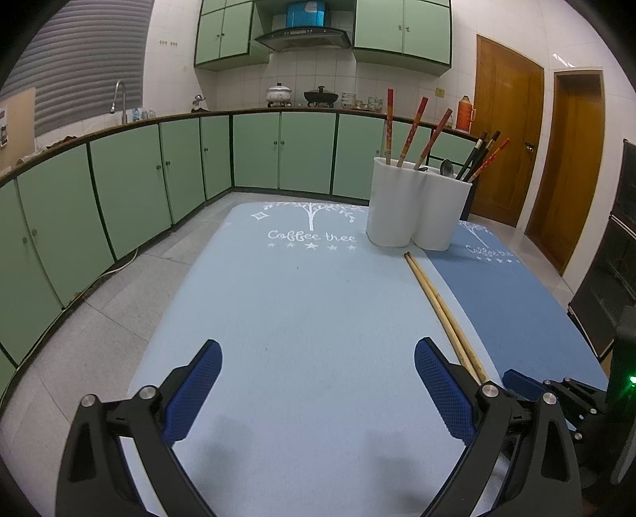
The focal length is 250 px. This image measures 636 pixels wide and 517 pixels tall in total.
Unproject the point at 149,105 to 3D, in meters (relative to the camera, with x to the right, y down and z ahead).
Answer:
(-1.383, -1.350, 1.289)

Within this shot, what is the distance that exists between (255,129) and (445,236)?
1.96m

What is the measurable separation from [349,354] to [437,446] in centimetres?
10.8

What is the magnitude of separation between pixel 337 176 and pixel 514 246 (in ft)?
5.64

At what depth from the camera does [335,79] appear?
1.79 m

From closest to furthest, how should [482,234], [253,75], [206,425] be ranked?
[206,425] < [482,234] < [253,75]

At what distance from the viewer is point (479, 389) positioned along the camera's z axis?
0.06 metres

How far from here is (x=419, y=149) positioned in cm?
157.1

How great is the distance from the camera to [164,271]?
1086 mm

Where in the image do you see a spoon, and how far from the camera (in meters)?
(447,167), 0.332 meters

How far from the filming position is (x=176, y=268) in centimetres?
111.9

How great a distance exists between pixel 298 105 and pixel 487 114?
6.251ft

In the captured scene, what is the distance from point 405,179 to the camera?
0.29m

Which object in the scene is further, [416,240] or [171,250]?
[171,250]

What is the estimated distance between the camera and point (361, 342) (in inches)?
8.19

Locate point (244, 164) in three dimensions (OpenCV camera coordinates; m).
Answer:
(-0.657, -0.951, 1.967)

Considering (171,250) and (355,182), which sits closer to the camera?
(171,250)

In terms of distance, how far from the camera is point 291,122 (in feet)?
5.50
